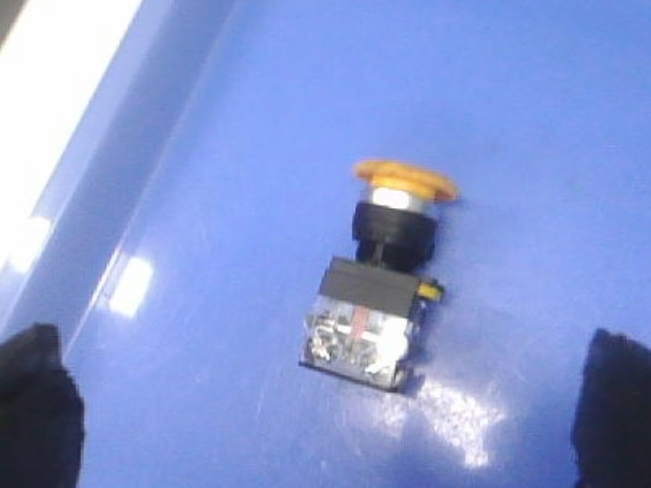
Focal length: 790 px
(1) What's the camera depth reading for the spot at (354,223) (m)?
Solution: 0.277
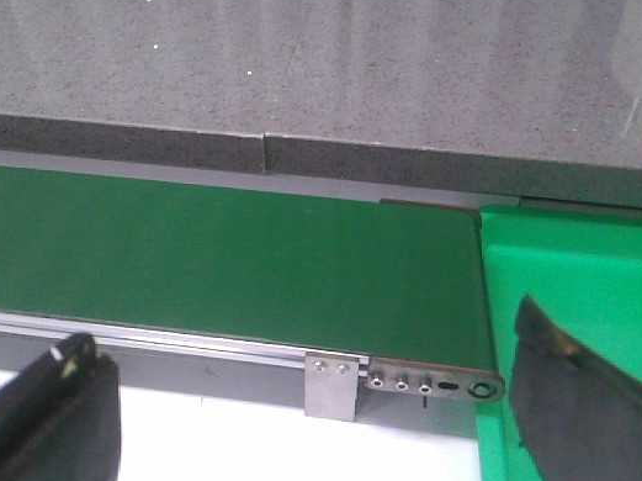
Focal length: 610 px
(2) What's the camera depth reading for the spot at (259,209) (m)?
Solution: 0.473
